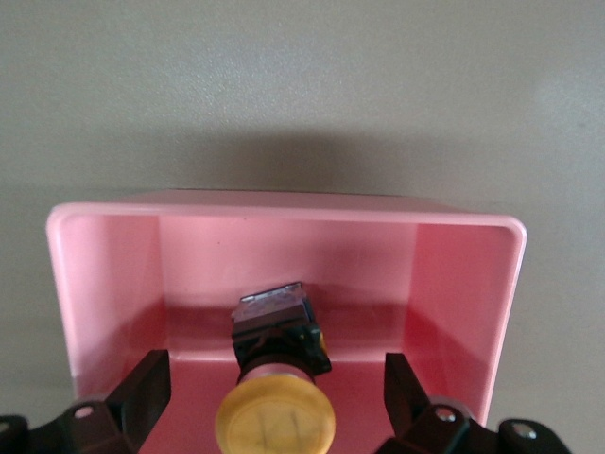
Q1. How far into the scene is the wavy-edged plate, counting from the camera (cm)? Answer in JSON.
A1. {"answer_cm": null}

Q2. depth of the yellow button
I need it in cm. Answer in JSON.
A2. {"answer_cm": 11}

